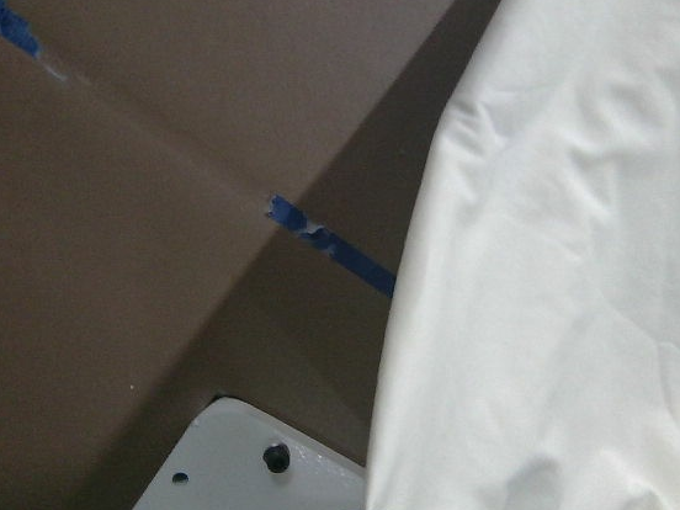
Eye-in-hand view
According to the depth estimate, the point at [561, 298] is 254 mm from the camera.
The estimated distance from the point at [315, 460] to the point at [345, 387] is 35 mm.
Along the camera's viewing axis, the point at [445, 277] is 206 mm out.
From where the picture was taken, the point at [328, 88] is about 244 mm away.
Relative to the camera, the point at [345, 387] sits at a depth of 268 mm.
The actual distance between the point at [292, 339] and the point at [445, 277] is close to 85 mm.
